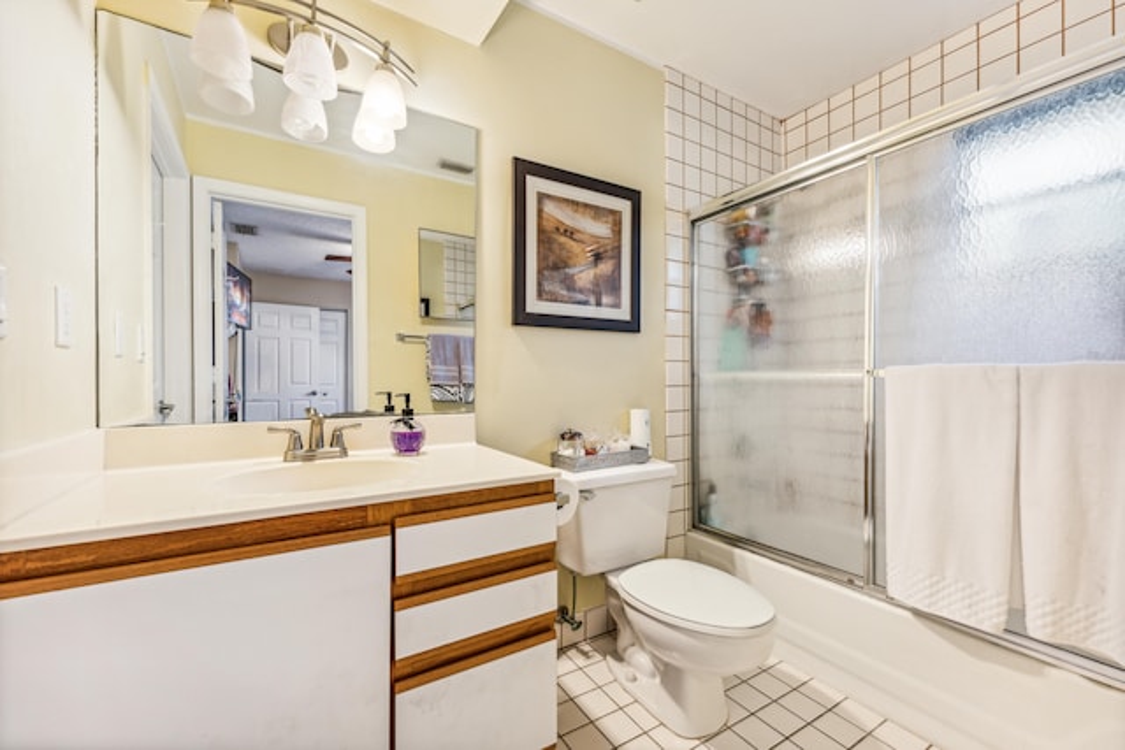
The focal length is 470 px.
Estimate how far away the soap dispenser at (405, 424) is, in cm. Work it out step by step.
Edge pixels: (403, 394), (412, 455)
Real size ≈ 17.8 cm
Apparent size = √((412 − 403)² + (455 − 394)²) = 62 px
Depth = focal length × real size / apparent size = 470 × 17.8 / 62 = 134.9 cm
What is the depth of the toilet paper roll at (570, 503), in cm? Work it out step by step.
Edge pixels: (563, 477), (564, 526)
Real size ≈ 14.0 cm
Apparent size = √((564 − 563)² + (526 − 477)²) = 49 px
Depth = focal length × real size / apparent size = 470 × 14.0 / 49 = 134.3 cm
